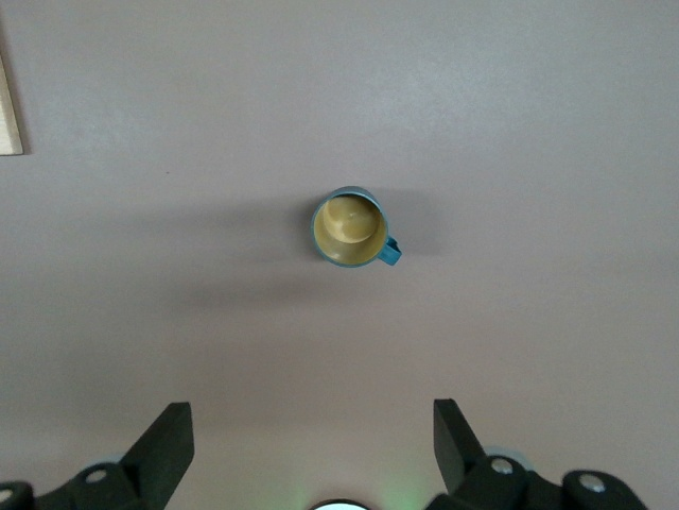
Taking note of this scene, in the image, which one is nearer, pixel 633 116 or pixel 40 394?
pixel 633 116

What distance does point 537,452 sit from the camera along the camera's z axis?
1.995 ft

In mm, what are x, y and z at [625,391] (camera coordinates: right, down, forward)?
(402, 191, 576)

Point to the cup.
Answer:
[348, 227]

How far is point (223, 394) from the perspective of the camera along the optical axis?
0.60m

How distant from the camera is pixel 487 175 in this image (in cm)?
50.8

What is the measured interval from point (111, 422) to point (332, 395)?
345mm

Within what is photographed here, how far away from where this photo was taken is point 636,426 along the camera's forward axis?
59.0 cm

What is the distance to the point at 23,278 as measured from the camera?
0.57 meters

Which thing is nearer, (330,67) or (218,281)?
(330,67)

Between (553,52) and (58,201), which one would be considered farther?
(58,201)

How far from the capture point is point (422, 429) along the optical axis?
606mm

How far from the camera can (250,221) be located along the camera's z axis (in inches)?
21.08

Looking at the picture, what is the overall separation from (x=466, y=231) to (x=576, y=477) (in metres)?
0.45

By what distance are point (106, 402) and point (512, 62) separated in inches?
28.59

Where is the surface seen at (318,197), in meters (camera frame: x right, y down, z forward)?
(-0.030, -0.076, 0.523)

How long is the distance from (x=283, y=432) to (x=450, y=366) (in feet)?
0.88

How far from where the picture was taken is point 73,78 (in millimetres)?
497
